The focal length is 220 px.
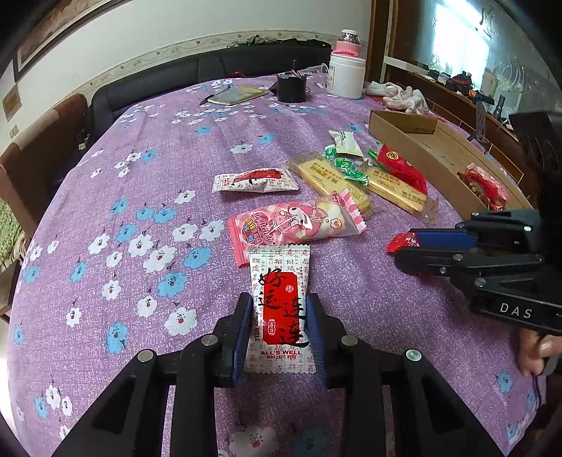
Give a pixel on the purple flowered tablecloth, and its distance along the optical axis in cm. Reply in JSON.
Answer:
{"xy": [148, 183], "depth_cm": 20.3}

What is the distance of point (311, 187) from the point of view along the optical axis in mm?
187

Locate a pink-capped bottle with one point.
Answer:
(348, 43)

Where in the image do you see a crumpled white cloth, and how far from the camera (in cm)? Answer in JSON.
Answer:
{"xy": [404, 96], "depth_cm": 38.2}

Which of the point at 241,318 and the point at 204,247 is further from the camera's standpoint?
the point at 204,247

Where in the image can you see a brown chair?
(38, 140)

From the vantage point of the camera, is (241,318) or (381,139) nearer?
(241,318)

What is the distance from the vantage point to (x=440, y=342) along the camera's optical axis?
0.105 metres

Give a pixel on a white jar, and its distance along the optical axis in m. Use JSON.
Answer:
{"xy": [347, 75], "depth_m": 0.352}

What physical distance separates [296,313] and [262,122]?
26.2 centimetres

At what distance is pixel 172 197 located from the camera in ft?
0.613

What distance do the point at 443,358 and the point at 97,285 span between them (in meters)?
0.263

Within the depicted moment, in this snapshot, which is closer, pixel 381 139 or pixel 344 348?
pixel 344 348

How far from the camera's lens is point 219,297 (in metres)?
0.129

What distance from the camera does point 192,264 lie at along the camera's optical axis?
144 millimetres

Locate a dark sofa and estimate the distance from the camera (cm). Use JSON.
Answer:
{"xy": [210, 70], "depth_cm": 97.8}

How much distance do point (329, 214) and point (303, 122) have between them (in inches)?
7.70

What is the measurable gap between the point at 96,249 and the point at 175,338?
0.124 m

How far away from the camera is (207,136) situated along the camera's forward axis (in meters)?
0.258

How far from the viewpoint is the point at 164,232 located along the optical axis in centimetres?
16.1

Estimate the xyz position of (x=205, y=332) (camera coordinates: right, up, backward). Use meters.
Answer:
(-0.043, -0.053, -0.115)

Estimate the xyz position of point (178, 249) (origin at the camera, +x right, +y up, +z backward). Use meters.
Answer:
(-0.075, -0.006, -0.151)

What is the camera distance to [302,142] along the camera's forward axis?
0.787 feet
